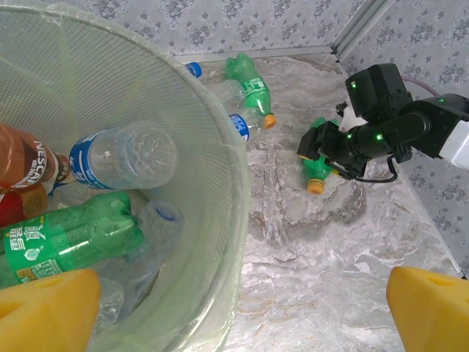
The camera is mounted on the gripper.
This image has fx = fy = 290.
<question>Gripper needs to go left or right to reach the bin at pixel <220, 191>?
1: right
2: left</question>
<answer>2</answer>
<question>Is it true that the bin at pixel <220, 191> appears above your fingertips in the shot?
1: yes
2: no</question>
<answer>1</answer>
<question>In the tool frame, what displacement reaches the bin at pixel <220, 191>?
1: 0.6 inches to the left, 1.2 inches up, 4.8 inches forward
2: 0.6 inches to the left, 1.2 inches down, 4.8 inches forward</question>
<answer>2</answer>
